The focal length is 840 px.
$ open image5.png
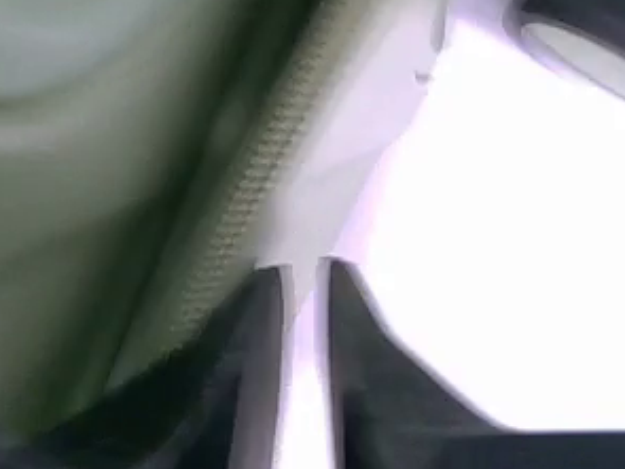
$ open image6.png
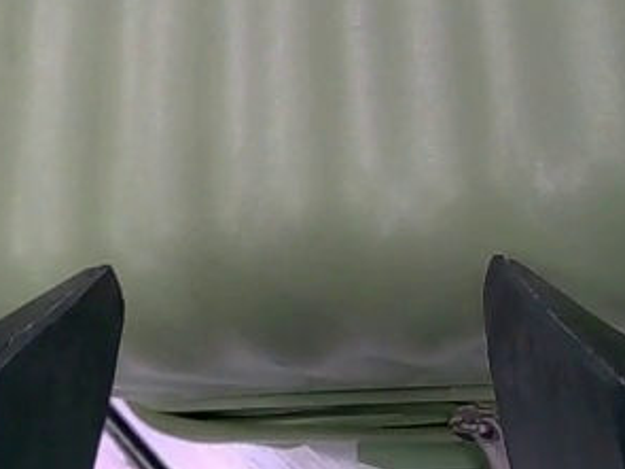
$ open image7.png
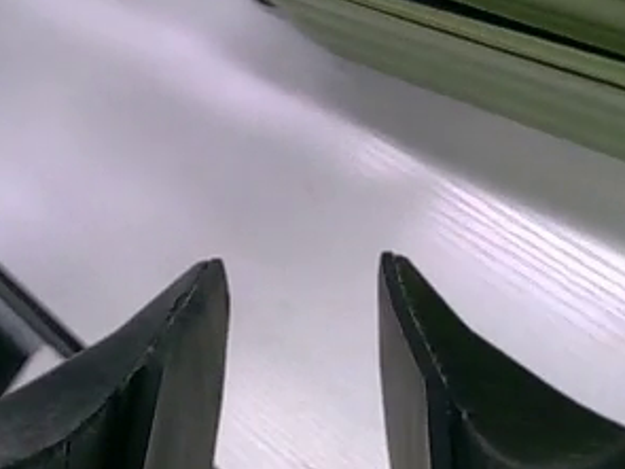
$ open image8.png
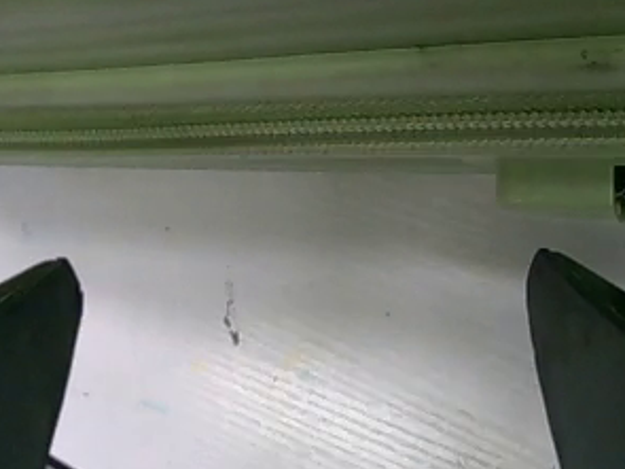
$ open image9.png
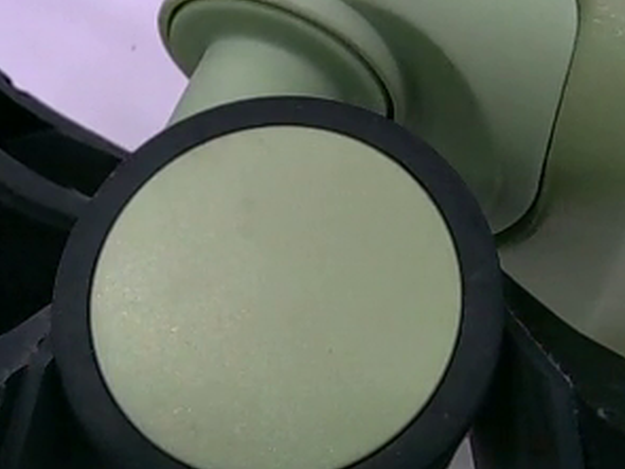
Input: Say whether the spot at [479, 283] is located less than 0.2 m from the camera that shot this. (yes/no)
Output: Yes.
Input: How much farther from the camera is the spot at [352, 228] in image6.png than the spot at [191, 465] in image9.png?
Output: 0.071 m.
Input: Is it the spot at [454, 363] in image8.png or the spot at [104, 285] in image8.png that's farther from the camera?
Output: The spot at [104, 285] in image8.png.
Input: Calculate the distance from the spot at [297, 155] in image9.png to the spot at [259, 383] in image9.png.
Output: Approximately 0.029 m.
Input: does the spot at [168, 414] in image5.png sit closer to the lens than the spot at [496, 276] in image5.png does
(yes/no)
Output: Yes.
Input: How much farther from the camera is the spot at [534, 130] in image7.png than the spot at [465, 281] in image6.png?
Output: 0.193 m.
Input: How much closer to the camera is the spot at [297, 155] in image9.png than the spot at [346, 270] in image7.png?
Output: 0.267 m.
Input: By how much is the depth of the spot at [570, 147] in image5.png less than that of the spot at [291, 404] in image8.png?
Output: 0.042 m.
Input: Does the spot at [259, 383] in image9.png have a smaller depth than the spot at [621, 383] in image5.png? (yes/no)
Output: Yes.
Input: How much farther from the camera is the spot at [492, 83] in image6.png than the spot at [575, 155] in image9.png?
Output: 0.033 m.
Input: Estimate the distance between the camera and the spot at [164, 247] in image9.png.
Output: Approximately 0.103 m.
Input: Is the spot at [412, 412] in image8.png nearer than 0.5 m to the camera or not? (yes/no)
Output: Yes.
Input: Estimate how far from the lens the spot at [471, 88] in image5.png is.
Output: Approximately 0.236 m.
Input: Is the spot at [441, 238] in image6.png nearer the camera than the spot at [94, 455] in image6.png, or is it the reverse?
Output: The spot at [94, 455] in image6.png.
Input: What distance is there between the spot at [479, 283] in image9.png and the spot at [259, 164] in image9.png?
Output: Approximately 0.031 m.
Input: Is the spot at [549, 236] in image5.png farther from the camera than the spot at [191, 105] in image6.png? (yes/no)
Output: Yes.
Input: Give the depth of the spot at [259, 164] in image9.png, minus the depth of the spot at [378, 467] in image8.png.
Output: -0.152 m.
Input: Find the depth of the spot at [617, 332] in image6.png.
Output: Approximately 0.107 m.
